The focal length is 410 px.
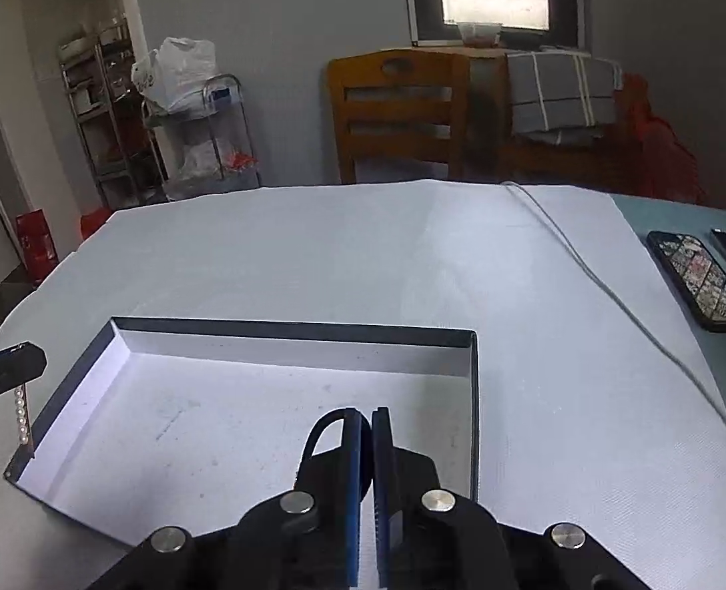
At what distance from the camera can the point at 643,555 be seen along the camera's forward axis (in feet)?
0.49

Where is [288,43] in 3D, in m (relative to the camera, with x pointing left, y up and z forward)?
(0.223, 0.772, 1.069)

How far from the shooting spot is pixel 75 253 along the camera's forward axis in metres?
0.54

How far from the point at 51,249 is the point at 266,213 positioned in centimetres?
207.4

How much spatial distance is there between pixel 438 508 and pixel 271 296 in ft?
1.05

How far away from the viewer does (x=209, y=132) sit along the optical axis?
1.11 meters

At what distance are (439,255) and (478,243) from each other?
47 mm

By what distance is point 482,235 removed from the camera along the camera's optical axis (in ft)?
1.37

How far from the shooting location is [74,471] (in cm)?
22.8

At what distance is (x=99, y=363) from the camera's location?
28.9cm

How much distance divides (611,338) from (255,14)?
4.179 feet

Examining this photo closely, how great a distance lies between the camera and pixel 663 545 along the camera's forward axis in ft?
0.49

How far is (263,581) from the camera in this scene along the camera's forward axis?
5.3cm

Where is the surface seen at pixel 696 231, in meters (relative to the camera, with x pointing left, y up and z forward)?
(-0.429, 0.091, 0.395)

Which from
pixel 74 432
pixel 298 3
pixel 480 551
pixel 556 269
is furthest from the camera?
pixel 298 3

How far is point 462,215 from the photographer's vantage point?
458 mm

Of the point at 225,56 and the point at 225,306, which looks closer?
the point at 225,306

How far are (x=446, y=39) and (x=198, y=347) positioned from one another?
121.7 centimetres

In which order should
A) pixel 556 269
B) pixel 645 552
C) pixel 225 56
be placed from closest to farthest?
pixel 645 552 < pixel 556 269 < pixel 225 56

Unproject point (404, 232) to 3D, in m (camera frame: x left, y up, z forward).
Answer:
(-0.044, 0.067, 0.438)

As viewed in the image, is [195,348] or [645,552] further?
[195,348]

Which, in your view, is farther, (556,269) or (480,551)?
(556,269)

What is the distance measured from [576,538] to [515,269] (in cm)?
32.9
